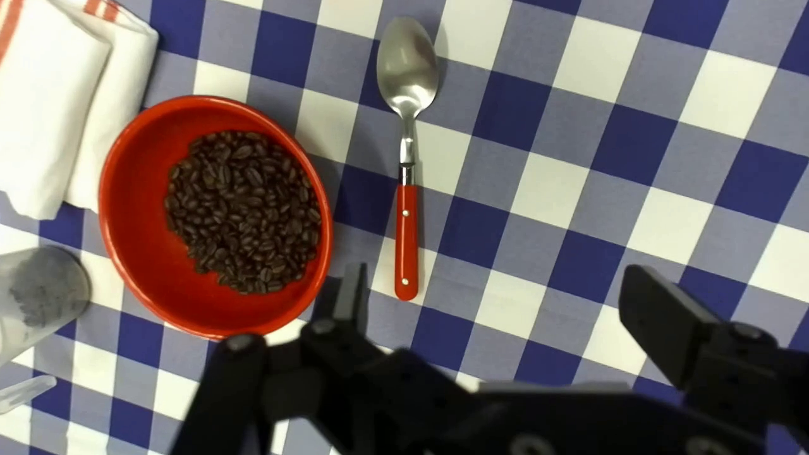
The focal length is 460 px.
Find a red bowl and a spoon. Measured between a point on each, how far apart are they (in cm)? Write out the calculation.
Red bowl: at (136, 222), depth ≈ 32.8 cm
Spoon: at (406, 234), depth ≈ 32.2 cm
Offset in the image plane ≈ 19.1 cm
Depth offset = 32.8 - 32.2 = 0.6 cm
Distance = sqrt(offset in the image plane^2 + depth offset^2) = sqrt(19.1^2 + 0.6^2) = 19.1 cm
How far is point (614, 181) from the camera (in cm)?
30.6
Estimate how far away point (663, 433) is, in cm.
8.5
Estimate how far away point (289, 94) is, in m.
0.324
